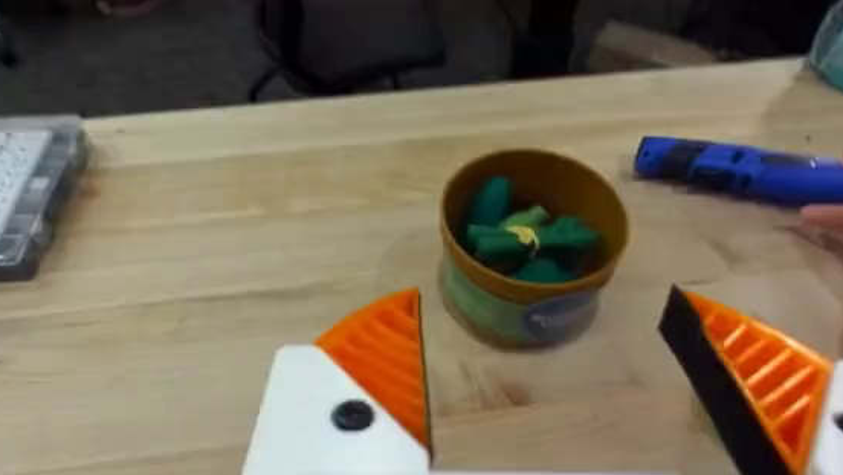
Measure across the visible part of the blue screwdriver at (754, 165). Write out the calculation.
True size ≈ 5.1 cm
Opposite edges: (749, 198), (757, 148)
Size in pixels = √((757 − 749)² + (198 − 148)²) = 51 px
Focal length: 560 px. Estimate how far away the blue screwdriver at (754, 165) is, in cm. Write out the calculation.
Distance = focal length × true size ÷ size in pixels = 560 × 5.1 ÷ 51 = 56.0 cm
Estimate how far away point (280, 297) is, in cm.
50.8
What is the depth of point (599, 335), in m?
0.51
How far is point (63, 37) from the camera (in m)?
2.02
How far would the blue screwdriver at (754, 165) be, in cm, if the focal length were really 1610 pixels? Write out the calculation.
Distance = focal length × true size ÷ size in pixels = 1610 × 5.1 ÷ 51 = 161.0 cm
